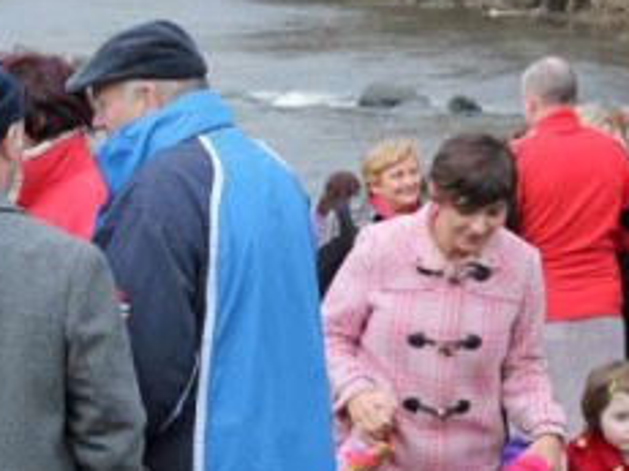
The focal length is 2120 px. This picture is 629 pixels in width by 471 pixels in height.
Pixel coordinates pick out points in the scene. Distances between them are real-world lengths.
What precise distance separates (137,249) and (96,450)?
580mm

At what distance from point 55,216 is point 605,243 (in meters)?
3.55

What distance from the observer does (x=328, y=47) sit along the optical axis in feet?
128

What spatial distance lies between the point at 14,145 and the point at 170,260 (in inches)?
16.2

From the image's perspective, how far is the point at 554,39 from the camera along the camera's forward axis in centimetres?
3853

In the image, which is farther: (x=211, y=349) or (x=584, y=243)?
(x=584, y=243)

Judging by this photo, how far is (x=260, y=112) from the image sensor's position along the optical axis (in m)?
30.2

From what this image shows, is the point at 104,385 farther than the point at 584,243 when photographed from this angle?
No

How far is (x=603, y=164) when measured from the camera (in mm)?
8489

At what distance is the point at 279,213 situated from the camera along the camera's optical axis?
4.49 meters

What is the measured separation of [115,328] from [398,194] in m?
5.06

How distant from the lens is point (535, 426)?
223 inches

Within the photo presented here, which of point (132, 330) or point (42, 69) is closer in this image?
point (132, 330)

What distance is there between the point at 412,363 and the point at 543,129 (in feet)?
9.68

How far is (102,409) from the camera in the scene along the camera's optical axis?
389cm

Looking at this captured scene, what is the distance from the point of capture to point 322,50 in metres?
38.5

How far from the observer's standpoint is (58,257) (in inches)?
153

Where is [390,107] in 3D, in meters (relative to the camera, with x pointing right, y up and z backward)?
(1.09, 1.83, -30.51)

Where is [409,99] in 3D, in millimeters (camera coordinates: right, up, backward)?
(1374, 1963, -30739)

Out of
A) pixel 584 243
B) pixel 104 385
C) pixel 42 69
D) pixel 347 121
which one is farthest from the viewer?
pixel 347 121

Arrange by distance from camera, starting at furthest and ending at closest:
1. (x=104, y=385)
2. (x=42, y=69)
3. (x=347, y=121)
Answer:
1. (x=347, y=121)
2. (x=42, y=69)
3. (x=104, y=385)

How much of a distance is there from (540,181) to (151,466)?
14.3 ft

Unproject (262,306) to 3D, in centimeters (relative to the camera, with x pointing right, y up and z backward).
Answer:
(-11, -15, -441)
